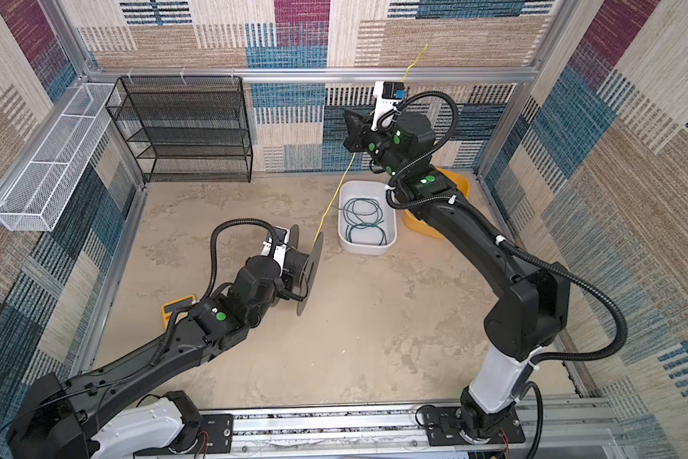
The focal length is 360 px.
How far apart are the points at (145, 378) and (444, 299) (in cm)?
75.7
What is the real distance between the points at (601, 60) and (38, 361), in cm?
139.0
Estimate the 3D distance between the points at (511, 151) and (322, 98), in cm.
61.6
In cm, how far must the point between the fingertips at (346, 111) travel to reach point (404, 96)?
15.3
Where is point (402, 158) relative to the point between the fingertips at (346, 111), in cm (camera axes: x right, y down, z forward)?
8.0, 12.1, -14.4
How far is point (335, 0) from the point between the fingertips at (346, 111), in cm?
29.2
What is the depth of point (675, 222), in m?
0.63
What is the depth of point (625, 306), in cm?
73.1
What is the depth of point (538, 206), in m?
1.00
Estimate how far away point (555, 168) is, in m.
0.93
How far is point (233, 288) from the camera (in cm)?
58.3
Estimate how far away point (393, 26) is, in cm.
90.2
